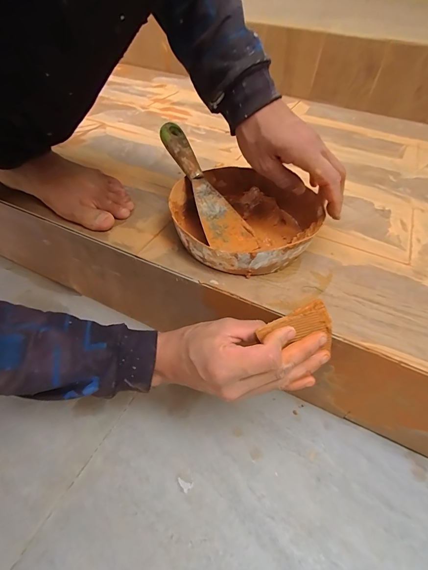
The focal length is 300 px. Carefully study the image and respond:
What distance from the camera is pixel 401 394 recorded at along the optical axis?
30.3 centimetres

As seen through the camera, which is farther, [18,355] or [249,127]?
[249,127]

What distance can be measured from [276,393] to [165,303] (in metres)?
0.194

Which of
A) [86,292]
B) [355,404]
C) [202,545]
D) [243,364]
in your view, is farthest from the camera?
[86,292]

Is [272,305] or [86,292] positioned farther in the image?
[86,292]

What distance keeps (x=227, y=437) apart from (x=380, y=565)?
0.186 metres

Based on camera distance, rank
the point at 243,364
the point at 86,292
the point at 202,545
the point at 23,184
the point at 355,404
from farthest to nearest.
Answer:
the point at 86,292, the point at 23,184, the point at 355,404, the point at 202,545, the point at 243,364

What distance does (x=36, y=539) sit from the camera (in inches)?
11.60

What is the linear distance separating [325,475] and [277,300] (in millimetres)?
215

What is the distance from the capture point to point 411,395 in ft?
0.978

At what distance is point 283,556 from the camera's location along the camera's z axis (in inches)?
11.69

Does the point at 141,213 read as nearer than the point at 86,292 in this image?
Yes

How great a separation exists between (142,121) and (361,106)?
566 mm

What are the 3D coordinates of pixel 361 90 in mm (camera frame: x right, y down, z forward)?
(376, -497, 763)

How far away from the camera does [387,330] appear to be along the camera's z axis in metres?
0.304

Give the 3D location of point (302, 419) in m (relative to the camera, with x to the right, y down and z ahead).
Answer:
(0.114, 0.174, 0.388)

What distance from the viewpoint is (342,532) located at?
311mm

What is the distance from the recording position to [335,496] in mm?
332

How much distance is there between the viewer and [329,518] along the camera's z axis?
31.8 centimetres

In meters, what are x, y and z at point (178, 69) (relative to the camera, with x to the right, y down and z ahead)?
(-0.111, -0.668, 0.926)

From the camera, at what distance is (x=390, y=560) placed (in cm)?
29.7

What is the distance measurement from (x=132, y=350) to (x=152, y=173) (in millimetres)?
330

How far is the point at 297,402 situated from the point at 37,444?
0.323m
